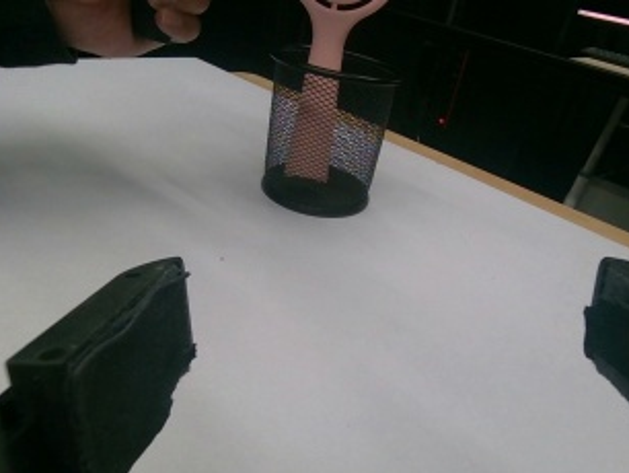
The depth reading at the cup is 28 centimeters.
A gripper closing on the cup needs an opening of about 8 centimeters.
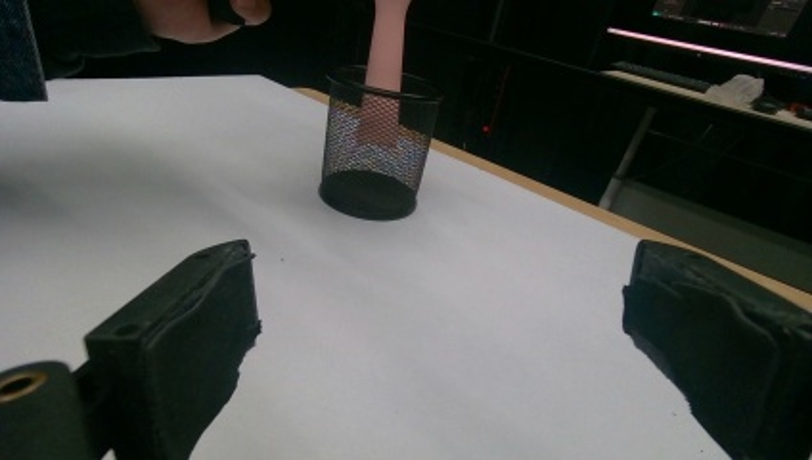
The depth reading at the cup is 29 centimeters.
